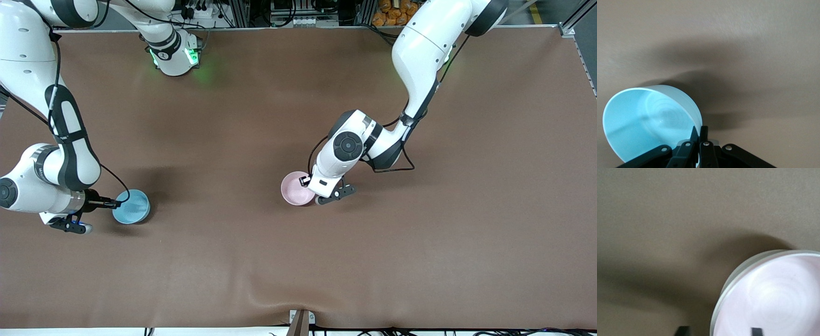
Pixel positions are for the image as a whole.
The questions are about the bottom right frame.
Query: camera to point (x=678, y=319) distance pls
Result: 21.2 cm
Query: the depth at point (x=813, y=286)?
Result: 18.5 cm
Query: Point (x=791, y=189) from point (x=693, y=212), distance?
Result: 7.8 cm
Query: Give the depth of point (x=695, y=300) relative to the camera.
Result: 20.9 cm
Query: What distance separates point (x=708, y=266) from the camera?
Result: 20.3 cm
Query: Estimate the true distance between point (x=678, y=319) and point (x=741, y=211).
Result: 10.3 cm
Query: If I'm looking through this camera, how far away is point (x=693, y=212)?
Result: 19.2 cm
Query: How far would I have to move to get from point (x=813, y=286) to point (x=695, y=300) in a straight line?
Result: 9.5 cm
